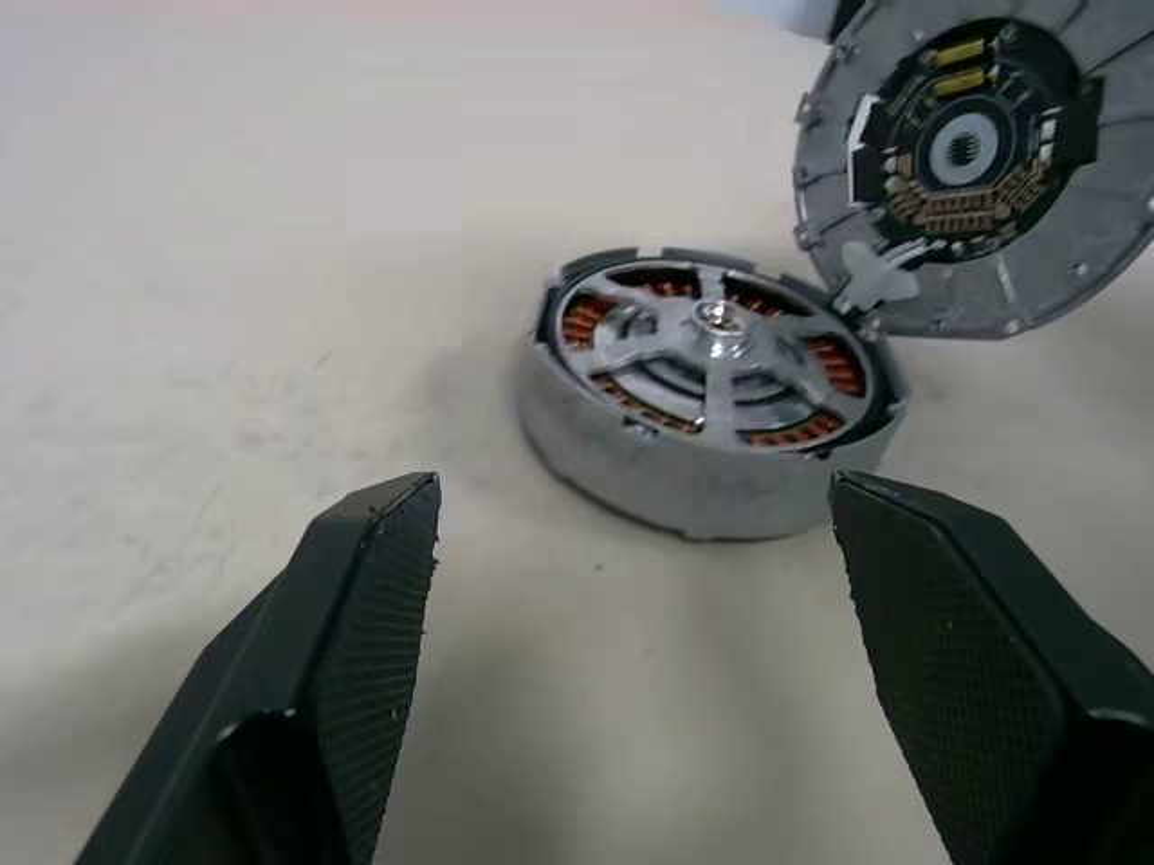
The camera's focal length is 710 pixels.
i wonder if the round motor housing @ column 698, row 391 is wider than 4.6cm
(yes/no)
yes
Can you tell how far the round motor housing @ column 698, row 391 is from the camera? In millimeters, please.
Roughly 171mm.
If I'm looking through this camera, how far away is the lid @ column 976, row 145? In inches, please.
The camera is 6.5in from the lid @ column 976, row 145.
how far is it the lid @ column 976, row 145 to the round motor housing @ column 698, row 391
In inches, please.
approx 3.4in
